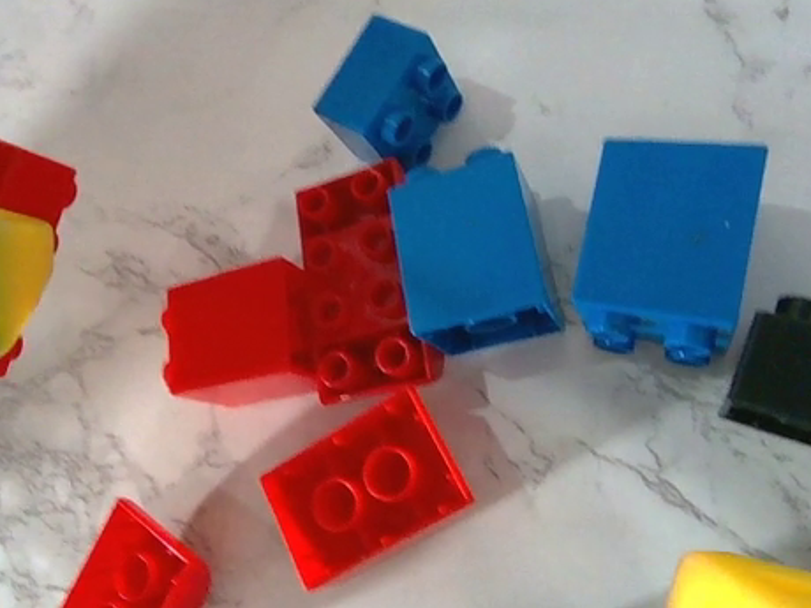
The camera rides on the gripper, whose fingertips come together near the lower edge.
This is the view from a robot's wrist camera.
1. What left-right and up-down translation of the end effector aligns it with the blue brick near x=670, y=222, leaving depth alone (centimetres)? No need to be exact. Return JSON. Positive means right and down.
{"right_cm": 7, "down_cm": -3}
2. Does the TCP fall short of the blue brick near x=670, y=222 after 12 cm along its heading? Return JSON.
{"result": false}
